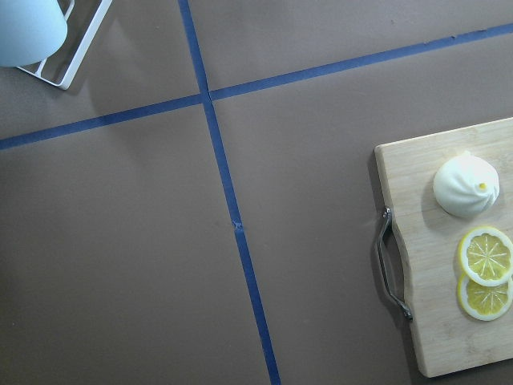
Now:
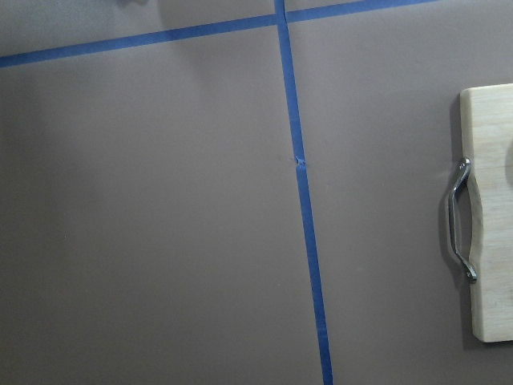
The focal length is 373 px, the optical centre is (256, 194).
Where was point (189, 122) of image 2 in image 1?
[128, 199]
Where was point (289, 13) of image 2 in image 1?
[213, 92]
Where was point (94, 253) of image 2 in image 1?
[43, 336]
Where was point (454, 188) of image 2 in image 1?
[381, 235]
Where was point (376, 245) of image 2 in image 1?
[317, 296]
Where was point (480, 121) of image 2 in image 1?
[394, 173]
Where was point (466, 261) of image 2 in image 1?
[402, 301]
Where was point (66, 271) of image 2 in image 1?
[16, 358]
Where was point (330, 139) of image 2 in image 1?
[263, 202]
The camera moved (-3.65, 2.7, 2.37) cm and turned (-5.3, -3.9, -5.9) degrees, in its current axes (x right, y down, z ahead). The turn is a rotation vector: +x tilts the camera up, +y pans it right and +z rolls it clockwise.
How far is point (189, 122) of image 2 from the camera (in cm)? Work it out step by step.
Match in image 1: (128, 199)
Lens distortion: small
Corrected for the turn = (128, 199) rotated by (5.3, 3.9, 5.9) degrees = (157, 153)
Disparity in x = 157 - 189 = -32 px
Pixels from centre = 157 - 256 = -99 px
Depth = (focal length * move right - pixels from centre * move ahead) / disparity = (373 * (-3.65) - (-99) * 2.37) / (-32) = (-1361.45 - (-234.63)) / (-32) = -1126.82 / (-32) = 35.2 cm
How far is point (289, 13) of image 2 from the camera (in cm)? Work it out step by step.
Match in image 1: (213, 92)
Lens distortion: small
Corrected for the turn = (213, 92) rotated by (5.3, 3.9, 5.9) degrees = (250, 52)
Disparity in x = 250 - 289 = -39 px
Pixels from centre = 250 - 256 = -6 px
Depth = (focal length * move right - pixels from centre * move ahead) / disparity = (373 * (-3.65) - (-6) * 2.37) / (-39) = (-1361.45 - (-14.22)) / (-39) = -1347.23 / (-39) = 34.5 cm
